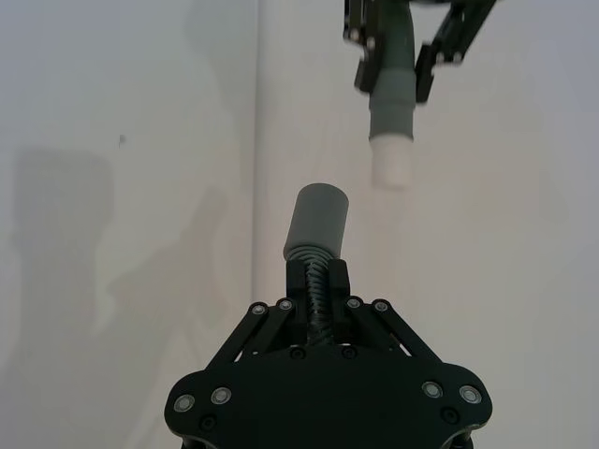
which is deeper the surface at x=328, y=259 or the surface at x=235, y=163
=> The surface at x=235, y=163, it's more distant.
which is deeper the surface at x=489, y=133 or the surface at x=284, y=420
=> The surface at x=489, y=133, it's more distant.
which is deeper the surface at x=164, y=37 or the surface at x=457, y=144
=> The surface at x=457, y=144, it's more distant.
